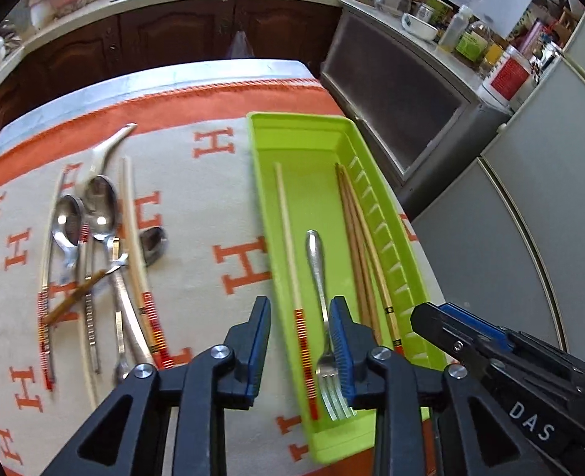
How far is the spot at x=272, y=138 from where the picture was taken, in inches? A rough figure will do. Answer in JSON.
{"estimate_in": 10}
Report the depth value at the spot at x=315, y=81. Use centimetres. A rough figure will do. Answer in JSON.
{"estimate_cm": 38}
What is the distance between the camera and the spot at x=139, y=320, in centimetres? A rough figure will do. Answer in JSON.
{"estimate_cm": 17}
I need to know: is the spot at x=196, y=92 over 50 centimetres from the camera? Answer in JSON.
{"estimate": false}
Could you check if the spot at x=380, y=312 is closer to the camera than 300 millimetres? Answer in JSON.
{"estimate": true}
